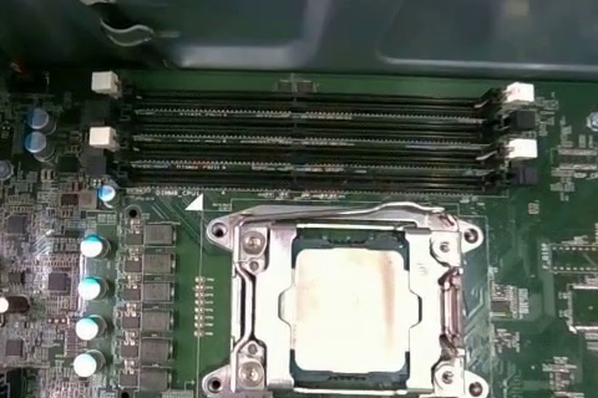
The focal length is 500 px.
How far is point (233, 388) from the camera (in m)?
0.17
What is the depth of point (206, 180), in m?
0.18
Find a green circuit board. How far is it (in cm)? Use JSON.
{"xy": [556, 287], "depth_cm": 18.4}
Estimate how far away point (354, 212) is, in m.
0.18
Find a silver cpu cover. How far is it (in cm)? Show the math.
Location: (348, 295)
Edge pixels: (232, 312), (461, 307)
Span in the image = √((461 - 232)² + (312 - 307)²) = 229 px
True span ≈ 8.2 cm
Distance = focal length · true span / span in the image = 500 · 8.2 / 229 = 17.9 cm
